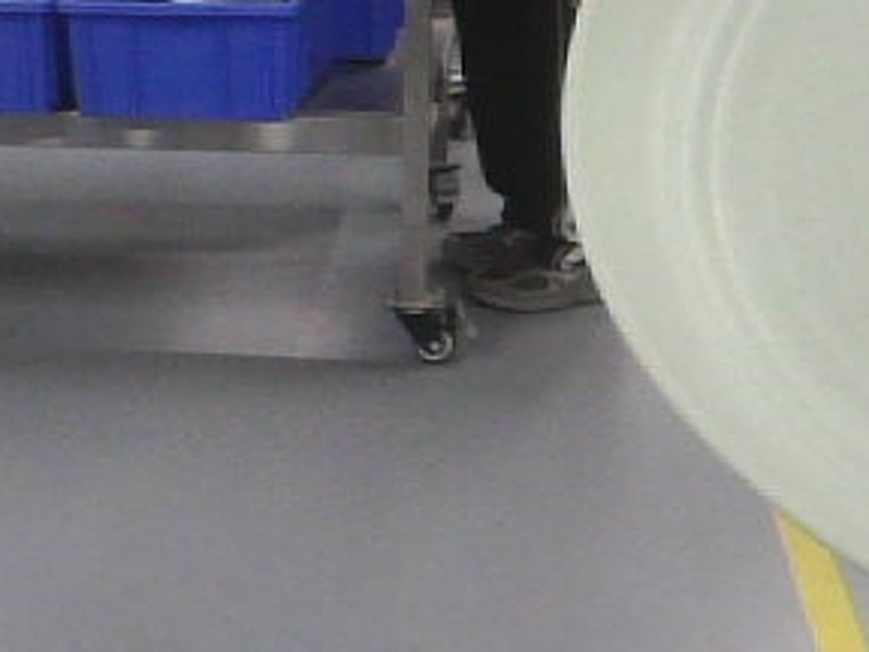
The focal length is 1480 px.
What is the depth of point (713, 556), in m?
1.77
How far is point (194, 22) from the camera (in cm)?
216.1
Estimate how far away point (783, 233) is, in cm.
26.4
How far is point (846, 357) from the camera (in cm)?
24.8
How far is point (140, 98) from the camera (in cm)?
220.1
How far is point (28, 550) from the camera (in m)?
1.87
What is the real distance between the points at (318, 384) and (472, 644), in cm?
70.4
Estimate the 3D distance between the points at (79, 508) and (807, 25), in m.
1.73
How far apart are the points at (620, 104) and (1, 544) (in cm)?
167.9
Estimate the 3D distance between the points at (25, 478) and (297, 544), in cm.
41.7
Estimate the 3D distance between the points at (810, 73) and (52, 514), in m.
1.73
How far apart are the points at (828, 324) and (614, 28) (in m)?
0.07
